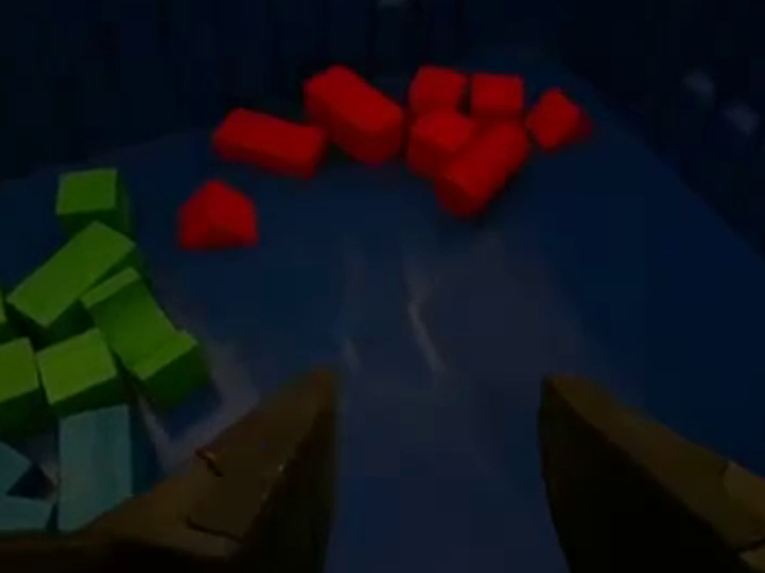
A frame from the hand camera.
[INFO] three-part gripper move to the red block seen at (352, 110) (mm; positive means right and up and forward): [-15, 0, 330]
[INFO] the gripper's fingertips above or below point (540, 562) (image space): above
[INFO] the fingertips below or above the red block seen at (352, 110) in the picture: below
